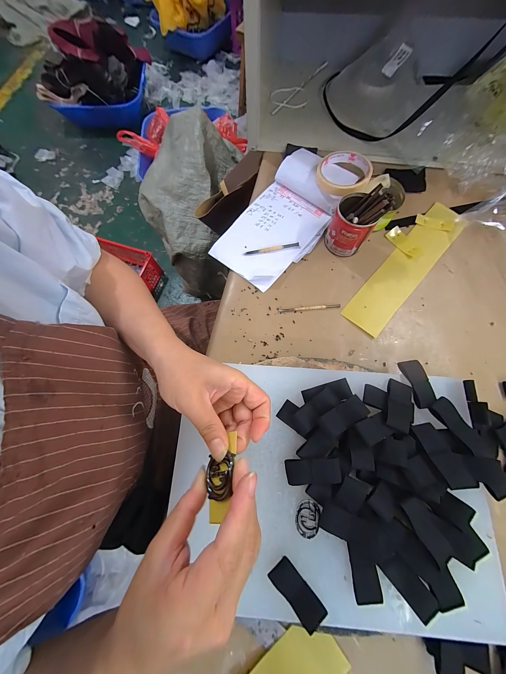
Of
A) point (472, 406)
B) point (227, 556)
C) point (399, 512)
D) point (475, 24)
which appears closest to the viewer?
point (227, 556)

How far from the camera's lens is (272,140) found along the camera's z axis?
1.491 ft

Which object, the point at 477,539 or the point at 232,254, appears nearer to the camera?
the point at 477,539

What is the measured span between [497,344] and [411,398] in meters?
0.199

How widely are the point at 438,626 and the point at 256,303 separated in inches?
16.03

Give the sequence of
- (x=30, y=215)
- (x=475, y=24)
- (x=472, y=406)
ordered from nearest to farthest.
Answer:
(x=30, y=215), (x=472, y=406), (x=475, y=24)

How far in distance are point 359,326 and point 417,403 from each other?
12.8cm

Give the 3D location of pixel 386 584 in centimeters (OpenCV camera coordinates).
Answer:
(13.8, 25.7, 22.5)

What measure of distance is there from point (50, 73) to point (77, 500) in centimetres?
264.7

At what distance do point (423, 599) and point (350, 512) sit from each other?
102 mm

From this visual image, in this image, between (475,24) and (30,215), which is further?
(475,24)

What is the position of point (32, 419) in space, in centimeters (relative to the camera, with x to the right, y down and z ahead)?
(-16.1, 6.0, 15.9)

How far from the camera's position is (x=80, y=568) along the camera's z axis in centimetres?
19.4

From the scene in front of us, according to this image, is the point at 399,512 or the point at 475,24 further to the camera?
the point at 475,24

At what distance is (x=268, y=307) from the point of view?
0.351m

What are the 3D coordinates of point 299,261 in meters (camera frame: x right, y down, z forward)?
(0.080, -0.130, 0.375)

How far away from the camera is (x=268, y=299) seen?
1.166 ft

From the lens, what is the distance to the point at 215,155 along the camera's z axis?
806mm

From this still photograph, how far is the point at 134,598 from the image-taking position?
131 mm

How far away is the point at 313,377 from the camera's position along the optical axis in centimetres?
28.2

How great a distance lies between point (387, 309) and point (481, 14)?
669mm

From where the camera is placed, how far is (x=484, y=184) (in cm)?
39.7

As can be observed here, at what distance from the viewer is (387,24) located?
47.5cm
